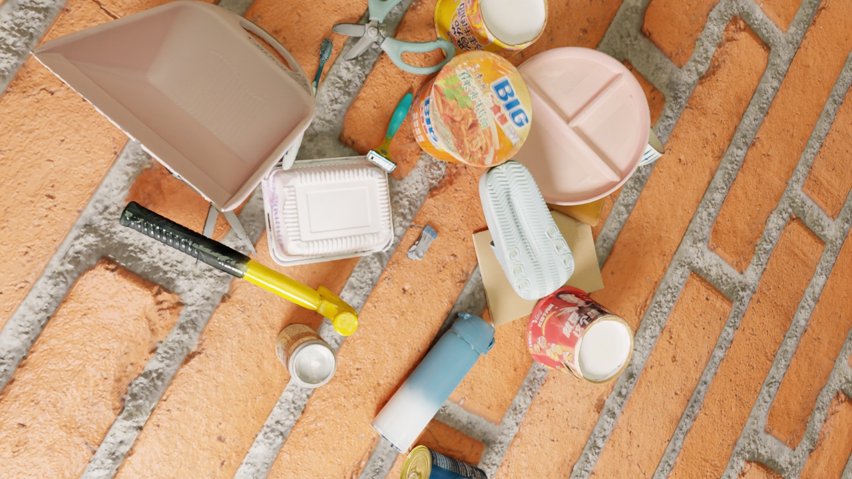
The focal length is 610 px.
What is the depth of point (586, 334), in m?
0.879
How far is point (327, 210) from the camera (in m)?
0.774
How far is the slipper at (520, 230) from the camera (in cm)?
89.5
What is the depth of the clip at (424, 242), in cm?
87.7
